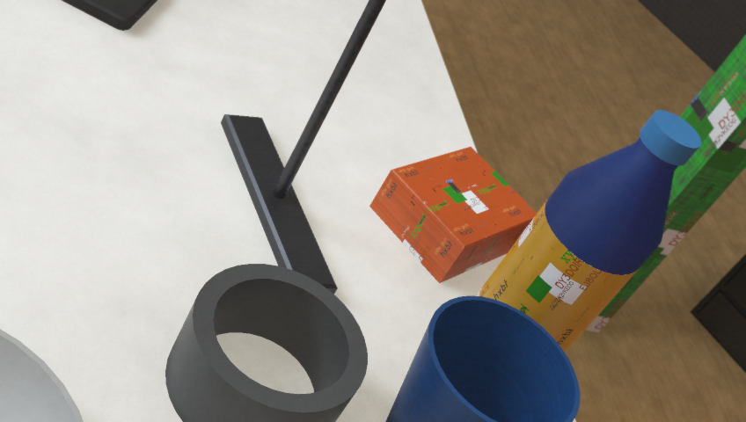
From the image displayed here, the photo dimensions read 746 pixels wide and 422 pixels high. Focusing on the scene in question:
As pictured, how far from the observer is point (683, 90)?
10.886ft

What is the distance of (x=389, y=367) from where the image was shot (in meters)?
0.605

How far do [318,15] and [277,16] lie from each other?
0.153ft

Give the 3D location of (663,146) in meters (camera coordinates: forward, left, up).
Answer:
(0.523, -0.153, 0.034)

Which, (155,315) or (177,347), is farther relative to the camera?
(155,315)

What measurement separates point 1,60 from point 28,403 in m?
0.285

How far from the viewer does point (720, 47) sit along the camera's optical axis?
3.537 meters

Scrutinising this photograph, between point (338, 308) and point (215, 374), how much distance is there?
0.092 metres

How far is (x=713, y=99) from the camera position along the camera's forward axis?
1845 millimetres

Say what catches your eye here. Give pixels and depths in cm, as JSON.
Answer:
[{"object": "bottle", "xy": [594, 231], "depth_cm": 54.2}]

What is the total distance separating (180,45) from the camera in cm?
75.4

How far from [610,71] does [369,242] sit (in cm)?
265.0

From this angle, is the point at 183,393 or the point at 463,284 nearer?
the point at 183,393

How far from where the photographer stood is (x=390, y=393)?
0.590m

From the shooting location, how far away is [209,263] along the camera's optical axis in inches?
23.74

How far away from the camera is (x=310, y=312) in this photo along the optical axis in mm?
558

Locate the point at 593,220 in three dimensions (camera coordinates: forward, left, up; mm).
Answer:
(542, -121, -5)

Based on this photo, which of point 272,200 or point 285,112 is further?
point 285,112
